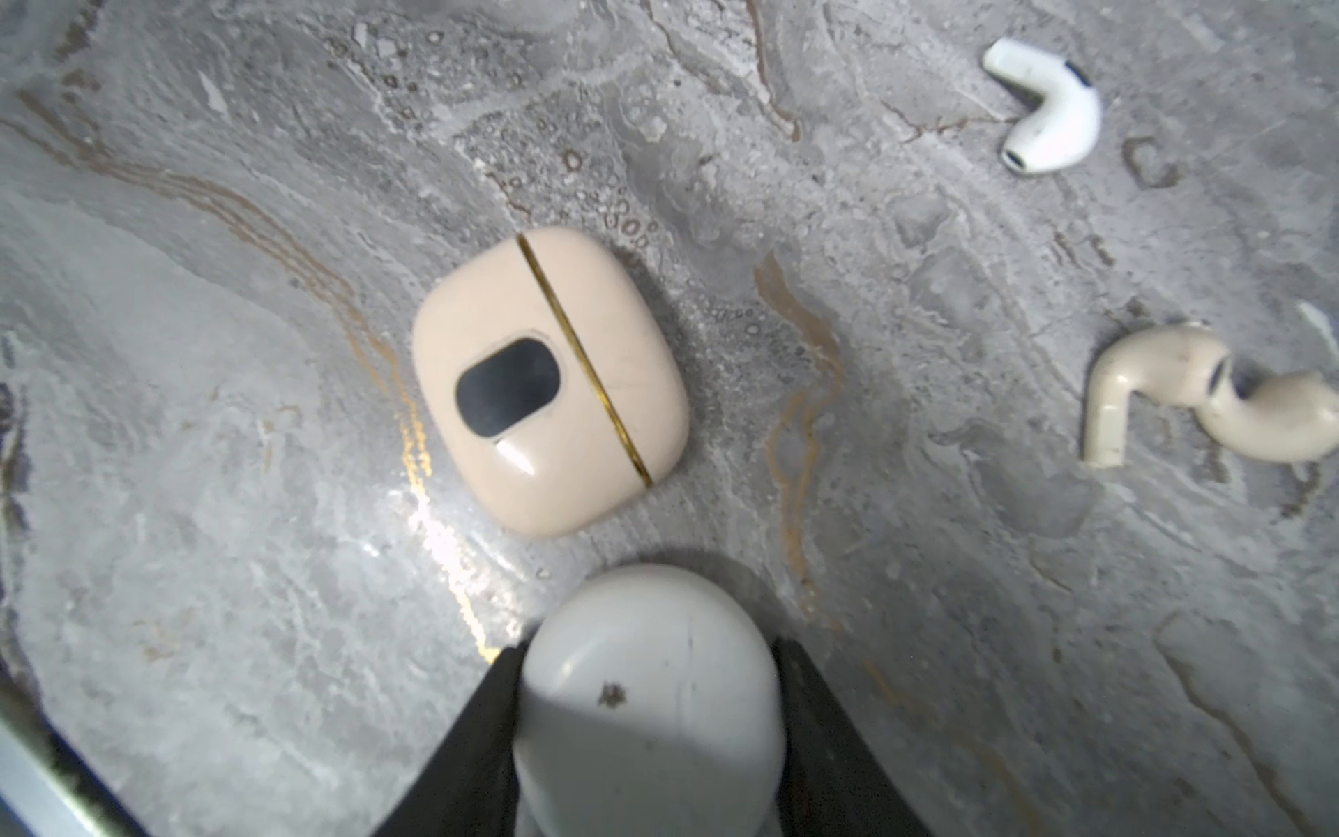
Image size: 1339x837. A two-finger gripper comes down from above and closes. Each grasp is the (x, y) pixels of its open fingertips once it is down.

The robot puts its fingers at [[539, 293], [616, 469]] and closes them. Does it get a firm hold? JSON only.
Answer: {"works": false, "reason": "too_narrow"}

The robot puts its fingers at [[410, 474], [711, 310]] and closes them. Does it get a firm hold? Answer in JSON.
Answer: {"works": true}

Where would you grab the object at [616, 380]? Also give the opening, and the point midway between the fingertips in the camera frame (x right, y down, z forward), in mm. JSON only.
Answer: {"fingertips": [[422, 474], [697, 305]], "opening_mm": 67, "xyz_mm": [-18, -4, 99]}

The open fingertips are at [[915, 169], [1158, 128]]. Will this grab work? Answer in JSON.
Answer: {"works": true}

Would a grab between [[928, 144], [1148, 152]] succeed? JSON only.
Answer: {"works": true}

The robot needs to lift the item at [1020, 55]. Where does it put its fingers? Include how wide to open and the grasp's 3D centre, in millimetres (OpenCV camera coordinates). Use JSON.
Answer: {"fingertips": [[935, 149], [1135, 128]], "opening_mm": 47, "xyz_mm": [90, -58, 108]}

